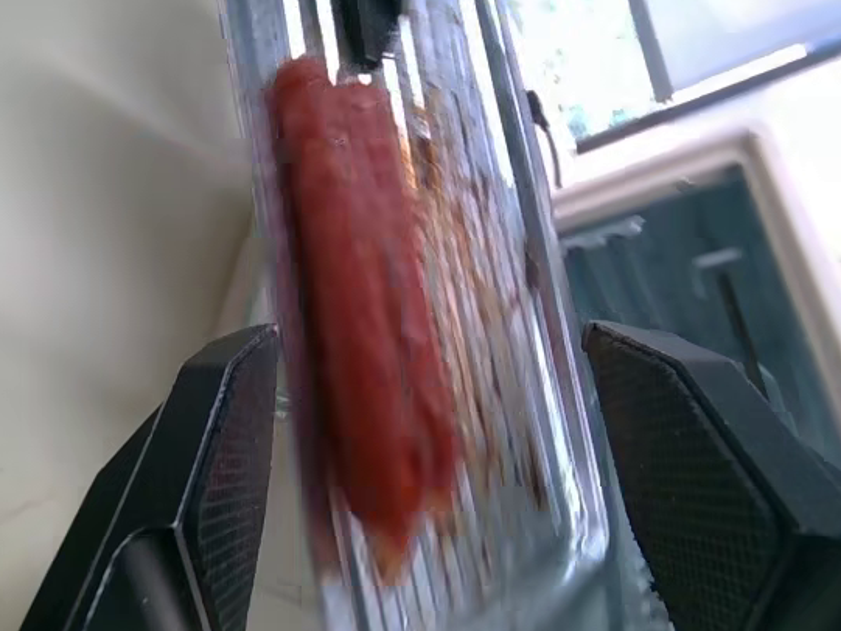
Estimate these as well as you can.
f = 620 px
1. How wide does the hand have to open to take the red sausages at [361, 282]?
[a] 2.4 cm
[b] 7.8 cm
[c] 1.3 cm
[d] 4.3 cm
[a]
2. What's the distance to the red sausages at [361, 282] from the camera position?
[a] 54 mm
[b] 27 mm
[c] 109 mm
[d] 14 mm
[c]
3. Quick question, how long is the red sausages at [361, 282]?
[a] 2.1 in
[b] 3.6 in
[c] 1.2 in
[b]
